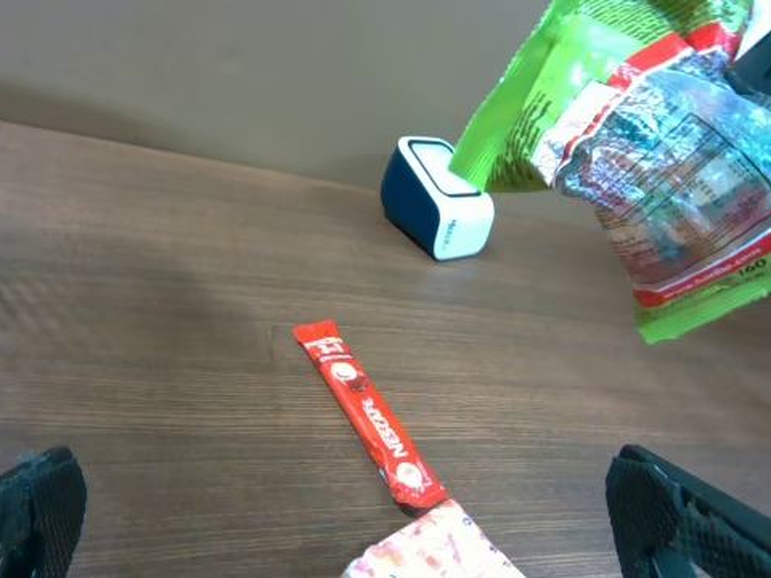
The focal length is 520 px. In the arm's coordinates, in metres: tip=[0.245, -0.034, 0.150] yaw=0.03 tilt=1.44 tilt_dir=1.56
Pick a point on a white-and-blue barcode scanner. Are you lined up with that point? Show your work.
White-and-blue barcode scanner: pixel (437, 207)
Where the gripper would land if it went straight down: below the picture
Offset right in the picture ≈ 0.125 m
Offset up in the picture ≈ 0.415 m
Picture right, in the arm's axes = (cos(yaw), sin(yaw)) = (cos(0.03), sin(0.03)) = (1.000, 0.030)
Picture up, in the arm's axes = (-sin(yaw), cos(yaw)) = (-0.030, 1.000)
Move = offset right * picture right + offset up * picture up = 0.125 * (1.000, 0.030) + 0.415 * (-0.030, 1.000) = (0.113, 0.419) m
Target = tip + move = (0.245, -0.034) + (0.113, 0.419) = (0.358, 0.385) m
Distance to move = sqrt(0.113^2 + 0.419^2) = 0.434 m
Lined up (within 0.02 m)? 0.434 >= 0.02, so no
